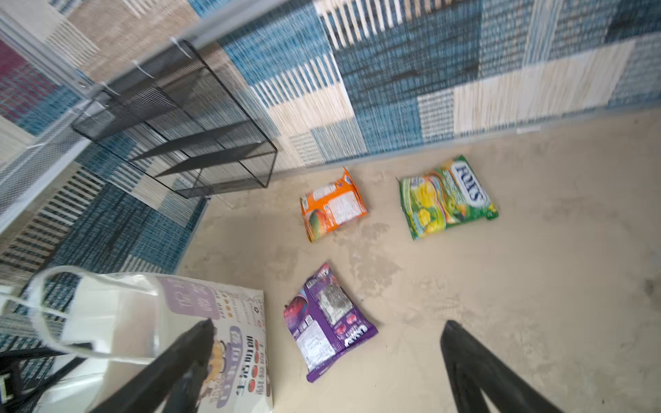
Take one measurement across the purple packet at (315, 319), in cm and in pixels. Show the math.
True size ≈ 12.5 cm
Edge pixels: (297, 295), (342, 354)
Apparent size = √((342 − 297)² + (354 − 295)²) = 74 px
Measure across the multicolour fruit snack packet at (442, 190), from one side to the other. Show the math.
True size ≈ 11.1 cm
Edge pixels: (435, 168), (455, 225)
Apparent size = √((455 − 435)² + (225 − 168)²) = 60 px
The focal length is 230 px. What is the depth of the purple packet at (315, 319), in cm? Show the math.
Depth = focal length × true size ÷ apparent size = 230 × 12.5 ÷ 74 = 38.9 cm
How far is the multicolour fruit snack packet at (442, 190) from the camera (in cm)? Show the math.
Depth = focal length × true size ÷ apparent size = 230 × 11.1 ÷ 60 = 42.5 cm
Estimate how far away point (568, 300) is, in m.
0.32
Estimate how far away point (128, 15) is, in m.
0.46
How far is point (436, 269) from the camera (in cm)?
40.4
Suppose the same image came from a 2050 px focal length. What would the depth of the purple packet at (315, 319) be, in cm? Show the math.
Depth = focal length × true size ÷ apparent size = 2050 × 12.5 ÷ 74 = 346.3 cm
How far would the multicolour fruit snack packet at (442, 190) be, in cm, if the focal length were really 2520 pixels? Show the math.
Depth = focal length × true size ÷ apparent size = 2520 × 11.1 ÷ 60 = 466.2 cm
